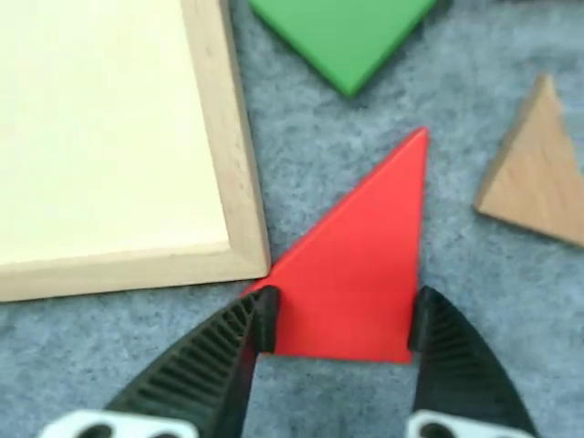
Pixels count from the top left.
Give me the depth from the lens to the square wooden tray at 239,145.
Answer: 0.11 metres
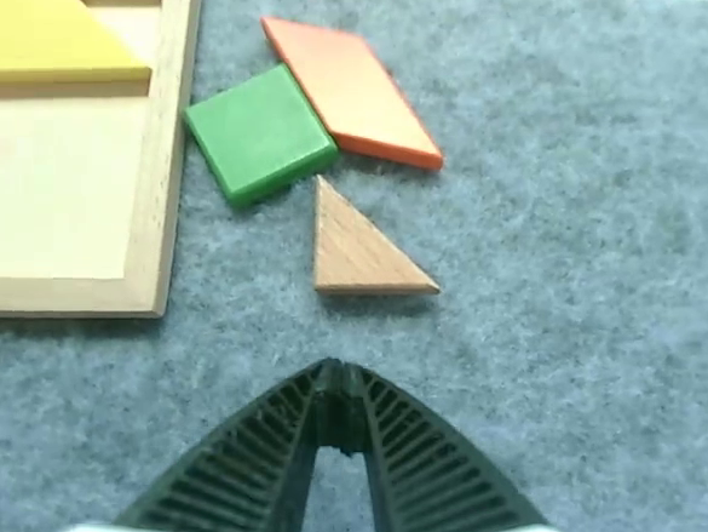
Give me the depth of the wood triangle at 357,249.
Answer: 0.15 metres
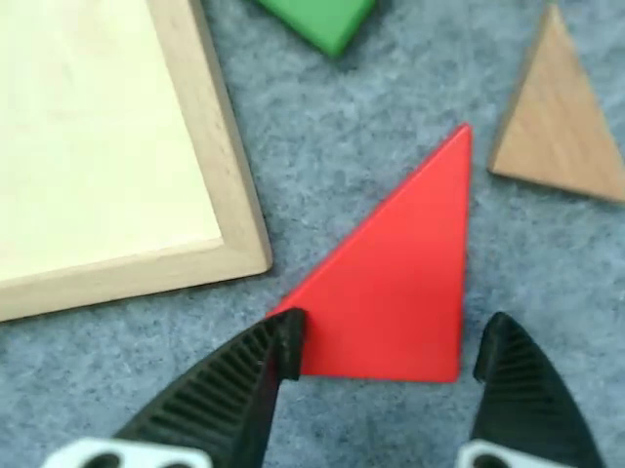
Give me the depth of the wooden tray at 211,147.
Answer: 0.11 metres
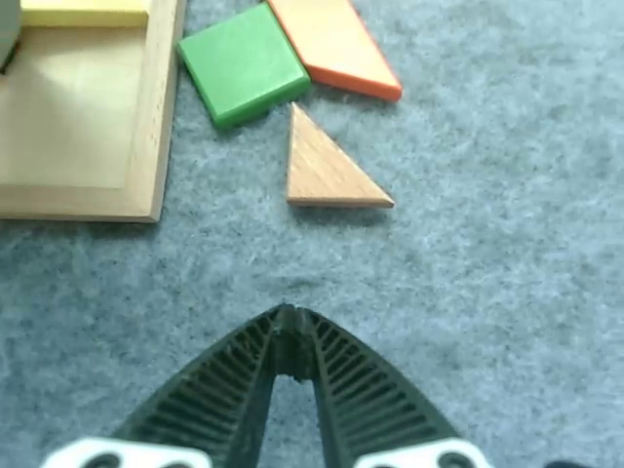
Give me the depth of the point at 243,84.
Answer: 0.15 metres
